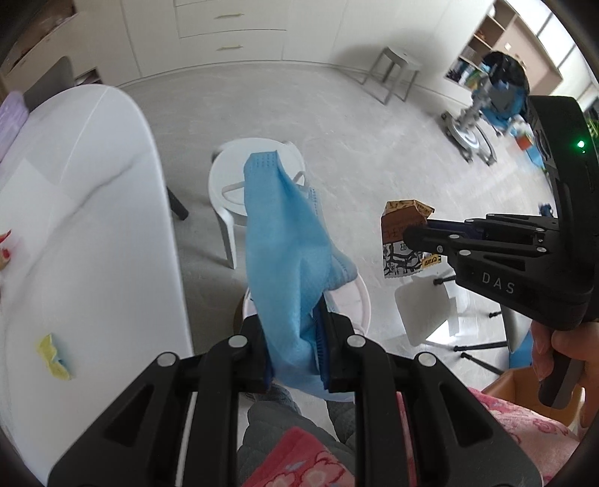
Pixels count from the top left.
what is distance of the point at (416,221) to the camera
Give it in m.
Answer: about 0.161 metres
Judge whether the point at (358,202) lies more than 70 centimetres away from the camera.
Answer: yes
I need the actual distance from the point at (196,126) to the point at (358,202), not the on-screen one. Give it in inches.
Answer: about 39.8 inches
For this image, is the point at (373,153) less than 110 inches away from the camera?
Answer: yes
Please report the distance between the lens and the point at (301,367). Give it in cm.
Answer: about 8.0 centimetres
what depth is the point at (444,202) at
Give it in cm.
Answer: about 120.1 centimetres
